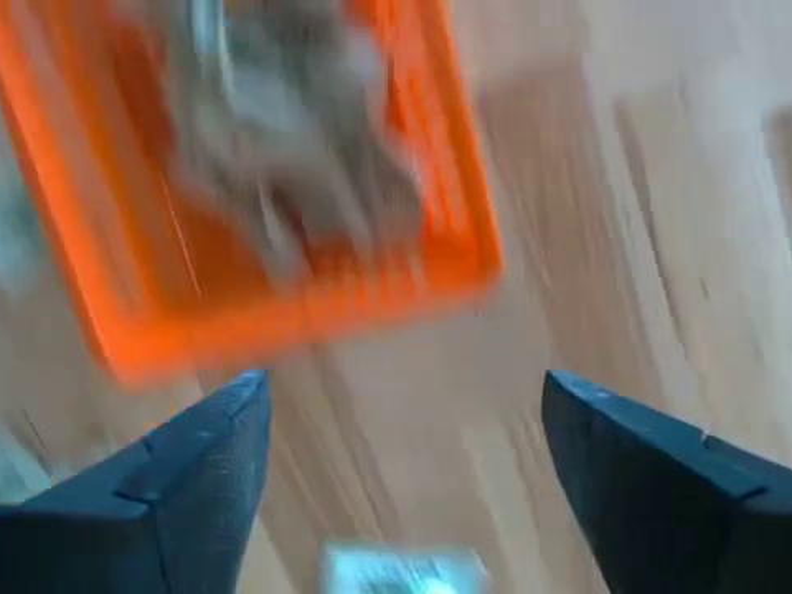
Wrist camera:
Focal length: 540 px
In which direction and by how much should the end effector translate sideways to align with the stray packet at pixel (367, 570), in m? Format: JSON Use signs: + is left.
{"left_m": 0.009}

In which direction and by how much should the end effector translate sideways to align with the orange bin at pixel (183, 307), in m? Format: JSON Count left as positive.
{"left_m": 0.073}

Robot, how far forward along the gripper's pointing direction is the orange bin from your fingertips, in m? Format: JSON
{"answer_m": 0.077}

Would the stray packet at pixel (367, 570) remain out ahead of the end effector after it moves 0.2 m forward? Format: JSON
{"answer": false}

